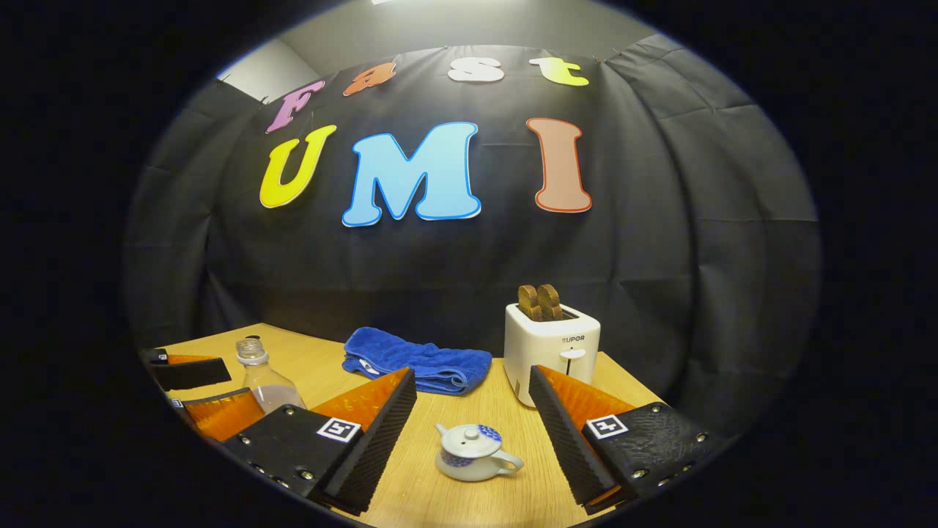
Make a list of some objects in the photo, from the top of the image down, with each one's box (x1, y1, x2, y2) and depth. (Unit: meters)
- brown letter I: [527, 118, 591, 213]; 0.515 m
- blue letter M: [342, 122, 481, 227]; 0.496 m
- white toaster: [503, 304, 600, 407]; 0.285 m
- blue towel: [342, 327, 492, 395]; 0.451 m

